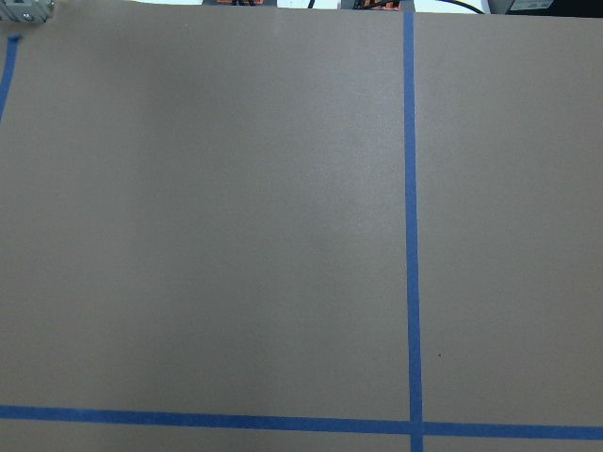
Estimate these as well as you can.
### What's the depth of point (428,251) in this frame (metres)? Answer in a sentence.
From the viewpoint of this photo, point (428,251) is 0.385 meters away.

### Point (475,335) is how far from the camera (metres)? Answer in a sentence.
The camera depth at point (475,335) is 0.366 meters.

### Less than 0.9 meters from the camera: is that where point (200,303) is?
Yep.

